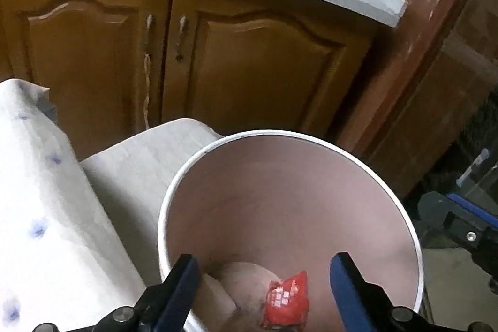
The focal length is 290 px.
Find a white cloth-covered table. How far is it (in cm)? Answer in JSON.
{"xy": [41, 234], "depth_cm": 15.4}
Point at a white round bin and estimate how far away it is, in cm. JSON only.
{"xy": [290, 168], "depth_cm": 28.0}
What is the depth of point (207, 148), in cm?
21.2
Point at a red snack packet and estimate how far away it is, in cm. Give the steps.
Position in the image: (286, 299)
Endpoints: (265, 296), (309, 304)
Size in the image = sqrt((309 - 265)^2 + (304 - 296)^2) = 45 px
Real size ≈ 5.4 cm
Depth = focal length * real size / size in the image = 290 * 5.4 / 45 = 34.8 cm
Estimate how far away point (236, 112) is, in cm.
71.0
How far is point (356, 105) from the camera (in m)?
0.731
